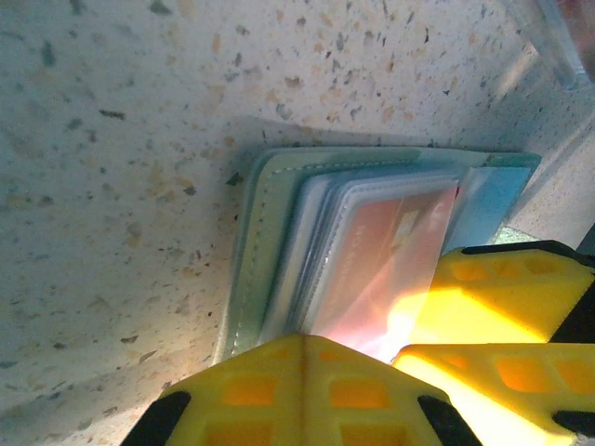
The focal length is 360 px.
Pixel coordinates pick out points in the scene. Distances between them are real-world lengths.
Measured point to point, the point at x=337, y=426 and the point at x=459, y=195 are 10 centimeters apart.
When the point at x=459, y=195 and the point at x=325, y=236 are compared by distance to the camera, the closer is the point at x=325, y=236.
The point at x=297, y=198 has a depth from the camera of 7 centimeters.
